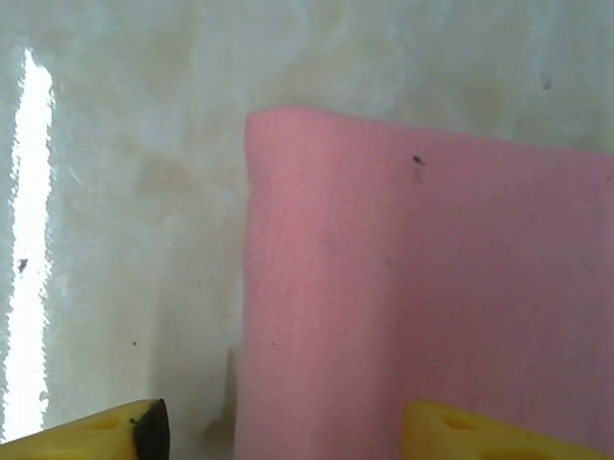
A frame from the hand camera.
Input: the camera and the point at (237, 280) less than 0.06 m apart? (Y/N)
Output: N
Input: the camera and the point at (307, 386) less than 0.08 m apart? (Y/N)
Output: N
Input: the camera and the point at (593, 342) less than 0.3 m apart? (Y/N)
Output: Y
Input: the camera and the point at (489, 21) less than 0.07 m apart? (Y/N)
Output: N
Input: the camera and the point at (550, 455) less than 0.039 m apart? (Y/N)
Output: N
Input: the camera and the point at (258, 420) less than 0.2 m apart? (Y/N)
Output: Y
